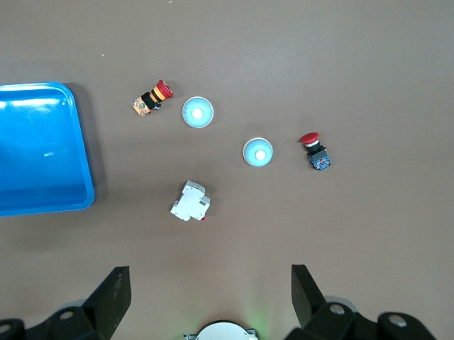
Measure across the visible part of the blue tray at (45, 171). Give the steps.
Actual span: about 26.4 cm
Opposite edges: (40, 84), (47, 212)
Apparent span = sqrt((47 - 40)^2 + (212 - 84)^2) = 128 px
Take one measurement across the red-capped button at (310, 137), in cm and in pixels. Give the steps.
Actual span: about 3.7 cm
Opposite edges: (301, 141), (318, 135)
Apparent span = sqrt((318 - 301)^2 + (141 - 135)^2) = 18 px
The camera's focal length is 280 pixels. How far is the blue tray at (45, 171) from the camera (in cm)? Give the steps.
Depth = focal length * actual span / apparent span = 280 * 26.4 / 128 = 57.8 cm
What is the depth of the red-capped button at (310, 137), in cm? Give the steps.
Depth = focal length * actual span / apparent span = 280 * 3.7 / 18 = 57.6 cm
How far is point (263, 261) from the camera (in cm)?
67.6
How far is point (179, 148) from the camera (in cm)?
59.4
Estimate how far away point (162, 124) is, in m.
0.579
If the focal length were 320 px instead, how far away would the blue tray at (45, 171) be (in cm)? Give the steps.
Depth = focal length * actual span / apparent span = 320 * 26.4 / 128 = 66.0 cm
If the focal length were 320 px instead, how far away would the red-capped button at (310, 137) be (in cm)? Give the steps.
Depth = focal length * actual span / apparent span = 320 * 3.7 / 18 = 65.8 cm
